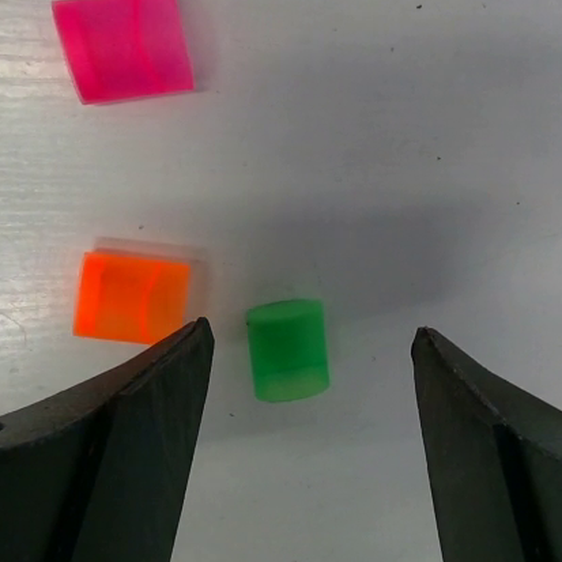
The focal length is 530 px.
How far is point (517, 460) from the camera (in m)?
0.07
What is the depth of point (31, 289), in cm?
16.0
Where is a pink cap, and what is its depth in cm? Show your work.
Pixel: (124, 45)
Edges: (65, 53), (182, 36)
Size in the image = √((182 − 65)² + (53 − 36)²) = 118 px
Physical size ≈ 2.9 cm
Depth = focal length × physical size ÷ size in the image = 530 × 2.9 ÷ 118 = 13.0 cm
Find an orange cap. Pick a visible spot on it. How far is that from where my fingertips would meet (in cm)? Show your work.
Where the fingertips would meet: at (311, 337), depth ≈ 14.9 cm
Orange cap: at (131, 297), depth ≈ 15.8 cm
Ahead = object depth − fingertip depth = 15.8 − 14.9 = 0.9 cm
Right of the fingertips ≈ -5.4 cm
Down from the fingertips ≈ -1.1 cm
Distance = √(ahead² + right² + down²) = √(0.9² + (-5.4)² + (-1.1)²) = 5.6 cm
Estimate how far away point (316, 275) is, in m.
0.18
